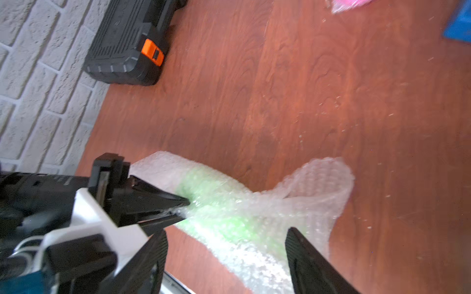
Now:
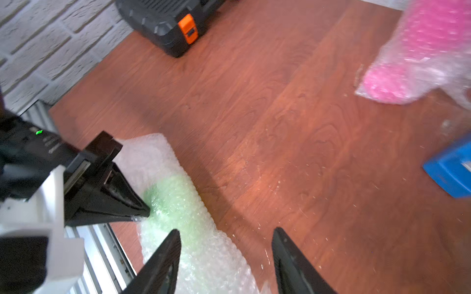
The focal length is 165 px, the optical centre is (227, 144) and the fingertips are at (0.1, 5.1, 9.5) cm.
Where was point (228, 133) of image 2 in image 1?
[229, 120]
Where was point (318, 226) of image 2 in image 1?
[363, 157]
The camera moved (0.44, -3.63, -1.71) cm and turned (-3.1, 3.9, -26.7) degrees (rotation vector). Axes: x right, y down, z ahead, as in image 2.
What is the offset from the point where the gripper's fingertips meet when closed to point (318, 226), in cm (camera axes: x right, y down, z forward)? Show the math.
Match in image 1: (363, 157)
Lens distortion: small, but non-square pixels can throw off triangulation
Depth by eye ≈ 24.1 cm
Right of the camera ≈ 13.2 cm
Down from the camera ≈ 11.3 cm
Offset = (right, down, depth) − fingertips = (13.2, 11.3, 24.1) − (0.1, 5.1, 9.5) = (13.1, 6.2, 14.6) cm
Between the fingers? no
